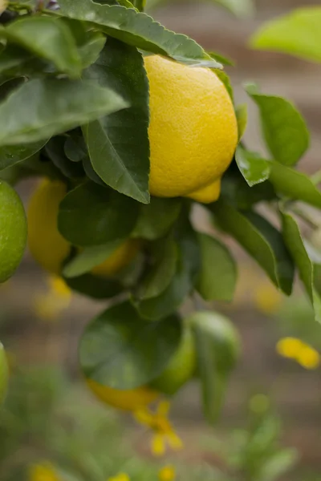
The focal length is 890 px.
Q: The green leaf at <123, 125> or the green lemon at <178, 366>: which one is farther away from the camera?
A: the green lemon
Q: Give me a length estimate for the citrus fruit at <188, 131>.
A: about 2.9 inches
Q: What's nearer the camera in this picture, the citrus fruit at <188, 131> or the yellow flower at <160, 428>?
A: the citrus fruit
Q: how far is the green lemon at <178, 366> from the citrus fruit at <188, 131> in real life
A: about 8.3 inches
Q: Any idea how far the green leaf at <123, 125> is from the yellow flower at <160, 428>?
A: about 11.7 inches
